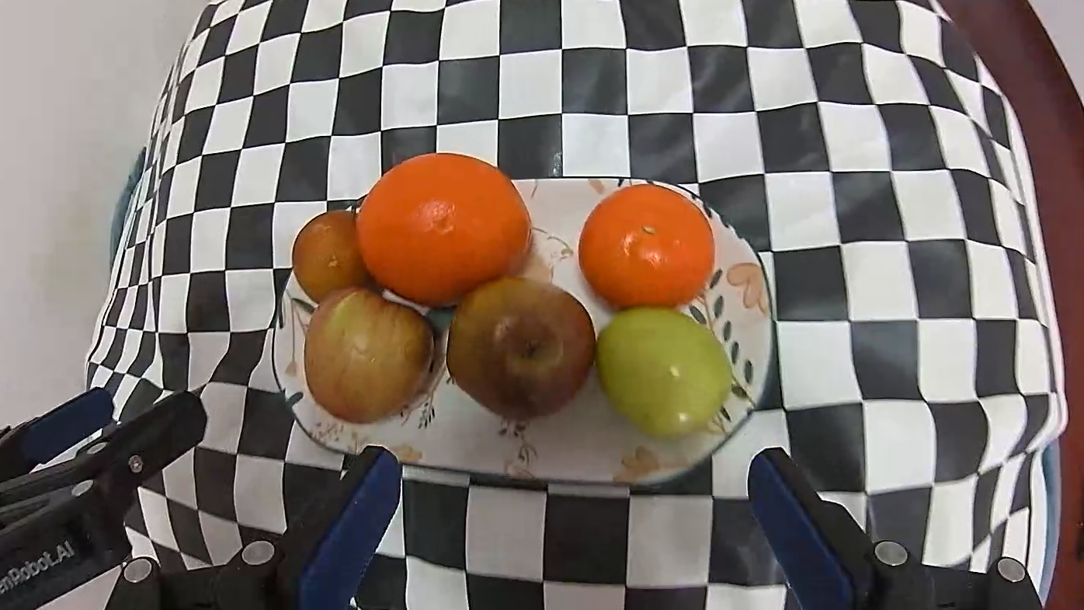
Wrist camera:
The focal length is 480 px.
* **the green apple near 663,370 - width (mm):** 58
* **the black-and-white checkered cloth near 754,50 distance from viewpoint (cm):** 23.7
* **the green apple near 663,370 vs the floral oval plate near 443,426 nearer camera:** green apple
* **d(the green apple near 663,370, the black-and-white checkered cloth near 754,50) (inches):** 7.9
